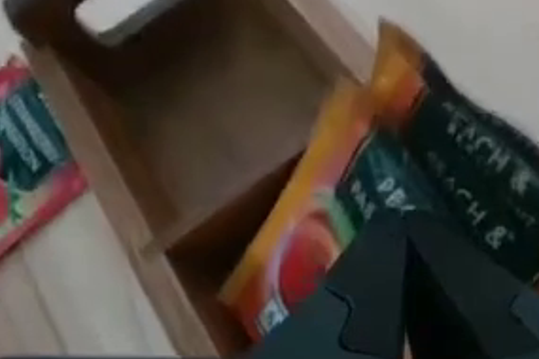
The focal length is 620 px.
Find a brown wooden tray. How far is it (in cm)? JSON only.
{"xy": [186, 91], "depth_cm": 20.9}
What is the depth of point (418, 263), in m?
0.086
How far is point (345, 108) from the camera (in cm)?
12.9
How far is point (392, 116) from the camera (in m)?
0.128
